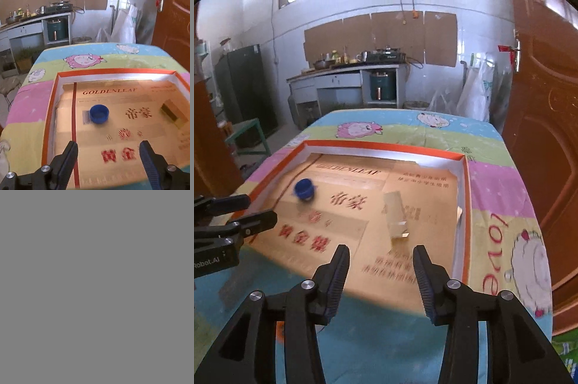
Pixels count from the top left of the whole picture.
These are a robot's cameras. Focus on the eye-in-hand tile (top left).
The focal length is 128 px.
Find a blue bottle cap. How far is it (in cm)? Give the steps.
Position in the image: (99, 114)
Endpoints: (96, 124), (100, 104)
Size in the image = √((100 − 96)² + (124 − 104)²) = 20 px
True size ≈ 3.3 cm
Distance from the camera = focal length × true size ÷ size in the image = 128 × 3.3 ÷ 20 = 21.1 cm
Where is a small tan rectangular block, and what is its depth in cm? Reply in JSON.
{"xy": [174, 114], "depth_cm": 20.9}
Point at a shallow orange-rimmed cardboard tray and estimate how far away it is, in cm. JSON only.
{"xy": [49, 110], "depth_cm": 18.8}
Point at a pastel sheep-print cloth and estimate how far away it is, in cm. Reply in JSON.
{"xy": [82, 61], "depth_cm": 37.0}
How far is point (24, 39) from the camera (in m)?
1.35
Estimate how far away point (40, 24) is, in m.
1.06
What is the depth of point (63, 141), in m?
0.18
